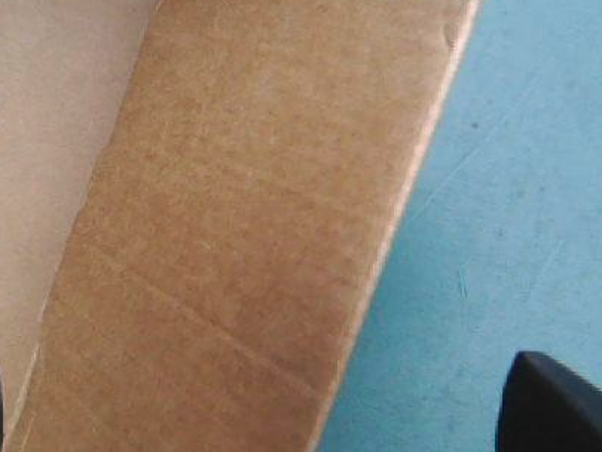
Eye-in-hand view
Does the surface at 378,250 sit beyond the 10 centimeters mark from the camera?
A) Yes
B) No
A
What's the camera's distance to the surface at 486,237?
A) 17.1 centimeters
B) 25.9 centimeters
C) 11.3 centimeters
B
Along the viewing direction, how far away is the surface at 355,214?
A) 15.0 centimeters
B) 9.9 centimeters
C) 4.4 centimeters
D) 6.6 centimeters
A
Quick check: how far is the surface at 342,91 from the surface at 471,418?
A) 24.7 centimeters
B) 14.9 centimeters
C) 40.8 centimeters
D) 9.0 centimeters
B
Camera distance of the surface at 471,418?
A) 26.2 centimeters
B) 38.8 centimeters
A
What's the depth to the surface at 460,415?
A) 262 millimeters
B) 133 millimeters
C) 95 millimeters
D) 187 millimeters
A
